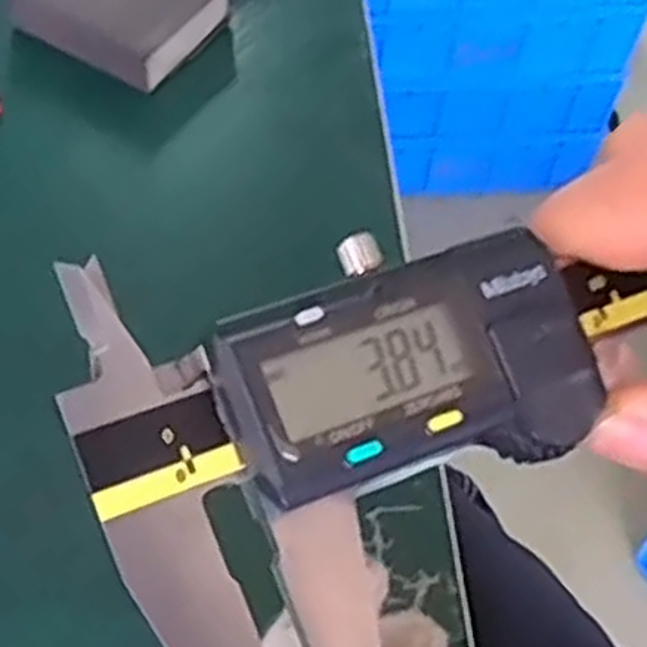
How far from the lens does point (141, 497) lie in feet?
0.450

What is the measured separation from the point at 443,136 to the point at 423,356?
128.0cm

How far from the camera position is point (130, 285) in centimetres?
50.2

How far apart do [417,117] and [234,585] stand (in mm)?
1286

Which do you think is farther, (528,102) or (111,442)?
(528,102)

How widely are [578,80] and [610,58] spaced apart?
0.148ft

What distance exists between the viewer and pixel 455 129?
4.585 ft

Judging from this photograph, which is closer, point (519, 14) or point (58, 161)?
point (58, 161)

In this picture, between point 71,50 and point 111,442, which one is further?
point 71,50

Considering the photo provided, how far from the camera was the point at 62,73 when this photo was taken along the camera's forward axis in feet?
1.671

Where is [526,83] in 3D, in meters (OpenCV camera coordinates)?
(0.258, -0.307, 1.339)

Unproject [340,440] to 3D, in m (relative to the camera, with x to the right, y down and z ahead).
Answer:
(0.002, 0.017, 0.143)

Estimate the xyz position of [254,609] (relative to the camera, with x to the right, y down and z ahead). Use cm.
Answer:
(-1.0, 4.1, 13.9)

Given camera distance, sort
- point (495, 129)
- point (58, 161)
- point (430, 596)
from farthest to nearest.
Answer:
1. point (495, 129)
2. point (58, 161)
3. point (430, 596)

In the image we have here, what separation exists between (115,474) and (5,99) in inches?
16.09

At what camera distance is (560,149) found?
4.667ft

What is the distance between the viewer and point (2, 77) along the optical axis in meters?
0.505

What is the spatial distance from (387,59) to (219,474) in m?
1.230

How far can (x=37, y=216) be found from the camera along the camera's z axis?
1.655 ft

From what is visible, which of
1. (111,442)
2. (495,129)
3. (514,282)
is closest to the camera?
(111,442)

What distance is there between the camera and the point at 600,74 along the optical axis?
1349mm

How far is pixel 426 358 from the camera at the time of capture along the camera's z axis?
154mm

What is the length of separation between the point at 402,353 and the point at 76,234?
379mm
